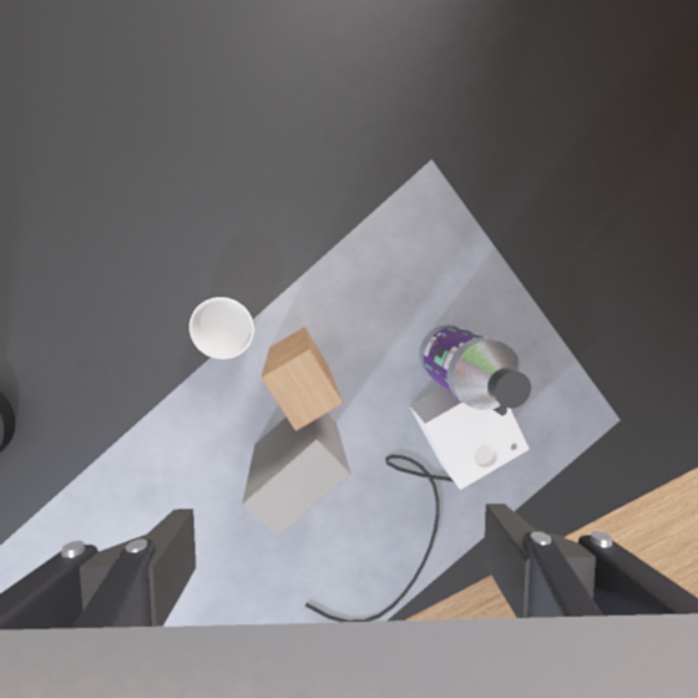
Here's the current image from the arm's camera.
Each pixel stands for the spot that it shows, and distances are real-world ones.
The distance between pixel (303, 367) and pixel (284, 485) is 10.1 cm.
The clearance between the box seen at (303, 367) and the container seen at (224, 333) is 1.9 cm.
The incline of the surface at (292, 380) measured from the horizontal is 0°.
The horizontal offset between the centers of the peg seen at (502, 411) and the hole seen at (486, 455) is 5.8 cm.
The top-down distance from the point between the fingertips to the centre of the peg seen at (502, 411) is 18.7 cm.
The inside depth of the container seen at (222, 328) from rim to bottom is 2.1 cm.
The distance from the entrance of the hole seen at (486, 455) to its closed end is 0.8 cm.
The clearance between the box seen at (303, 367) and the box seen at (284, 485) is 1.7 cm.
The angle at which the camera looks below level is 76°.
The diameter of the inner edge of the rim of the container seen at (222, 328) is 5.6 cm.
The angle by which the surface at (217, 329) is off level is 0°.
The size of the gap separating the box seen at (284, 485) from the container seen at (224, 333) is 8.4 cm.
